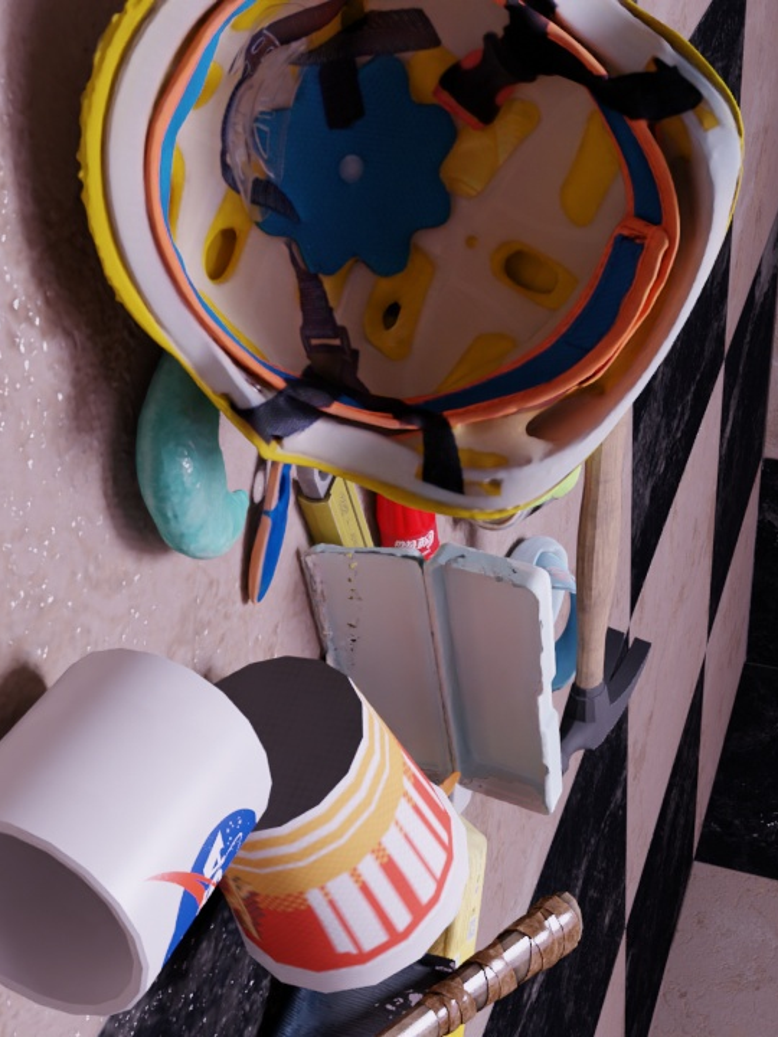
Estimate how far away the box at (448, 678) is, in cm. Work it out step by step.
Opposite edges: (462, 546), (463, 787)
Real size ≈ 13.7 cm
Apparent size = √((463 − 462)² + (787 − 546)²) = 241 px
Focal length ≈ 1320 px
Distance from the camera = focal length × real size ÷ apparent size = 1320 × 13.7 ÷ 241 = 75.0 cm
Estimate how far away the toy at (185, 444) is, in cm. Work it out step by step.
Opposite edges: (156, 365), (221, 555)
Real size ≈ 8.4 cm
Apparent size = √((221 − 156)² + (555 − 365)²) = 201 px
Distance from the camera = focal length × real size ÷ apparent size = 1320 × 8.4 ÷ 201 = 55.2 cm
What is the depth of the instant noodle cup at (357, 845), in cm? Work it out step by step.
Opposite edges: (326, 663), (326, 994)
Real size ≈ 15.7 cm
Apparent size = 994 − 663 = 331 px
Distance from the camera = focal length × real size ÷ apparent size = 1320 × 15.7 ÷ 331 = 62.6 cm
